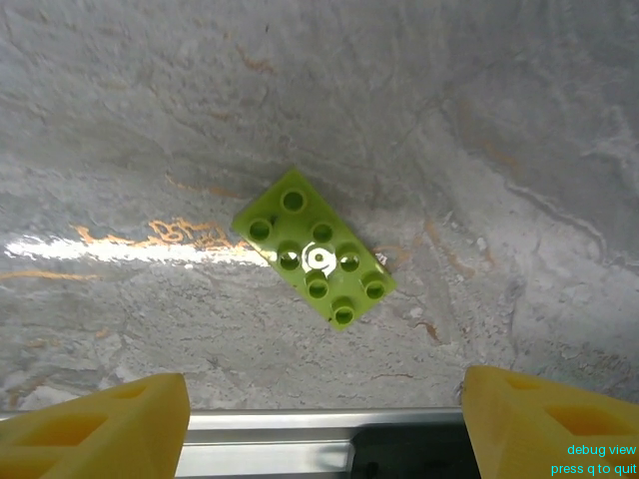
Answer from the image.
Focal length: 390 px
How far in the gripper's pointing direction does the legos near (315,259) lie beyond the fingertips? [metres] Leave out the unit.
0.062
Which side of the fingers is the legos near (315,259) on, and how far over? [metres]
0.003 to the left
